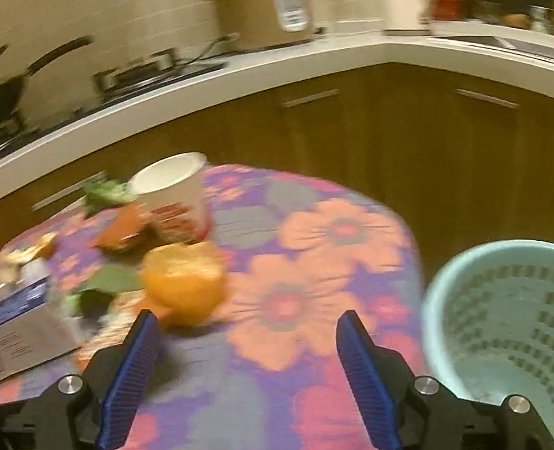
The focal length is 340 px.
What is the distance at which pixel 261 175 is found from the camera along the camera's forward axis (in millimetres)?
413

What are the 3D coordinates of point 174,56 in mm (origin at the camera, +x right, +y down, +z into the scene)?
(-257, -438, 775)

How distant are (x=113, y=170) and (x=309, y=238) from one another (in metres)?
0.40

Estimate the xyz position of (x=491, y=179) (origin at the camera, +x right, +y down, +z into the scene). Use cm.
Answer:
(46.6, -10.1, 63.1)

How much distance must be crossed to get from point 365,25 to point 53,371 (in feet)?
4.42

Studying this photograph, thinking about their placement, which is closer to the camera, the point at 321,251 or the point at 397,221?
the point at 321,251

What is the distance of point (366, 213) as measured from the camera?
0.32 metres

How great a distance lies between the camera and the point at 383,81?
2.457ft

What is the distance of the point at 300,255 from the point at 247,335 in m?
0.09

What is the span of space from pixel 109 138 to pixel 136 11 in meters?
0.69

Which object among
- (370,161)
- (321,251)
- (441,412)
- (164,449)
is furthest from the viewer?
(370,161)

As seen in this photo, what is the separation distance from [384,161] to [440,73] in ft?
0.97

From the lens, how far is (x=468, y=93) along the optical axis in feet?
1.92

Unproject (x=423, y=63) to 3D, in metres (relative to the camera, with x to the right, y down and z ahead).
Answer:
(0.329, -0.355, 0.644)

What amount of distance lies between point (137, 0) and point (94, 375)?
45.85 inches

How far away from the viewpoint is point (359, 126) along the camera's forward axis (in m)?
0.77

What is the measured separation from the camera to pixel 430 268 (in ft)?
3.03

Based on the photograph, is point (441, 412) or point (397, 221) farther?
point (397, 221)

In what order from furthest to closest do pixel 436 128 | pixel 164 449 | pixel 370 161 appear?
pixel 370 161, pixel 436 128, pixel 164 449

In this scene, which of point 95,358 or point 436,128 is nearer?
point 95,358

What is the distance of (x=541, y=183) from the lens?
0.51 metres

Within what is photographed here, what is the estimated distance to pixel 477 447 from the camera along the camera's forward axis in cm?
6.3

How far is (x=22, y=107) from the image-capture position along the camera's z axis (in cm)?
81.2
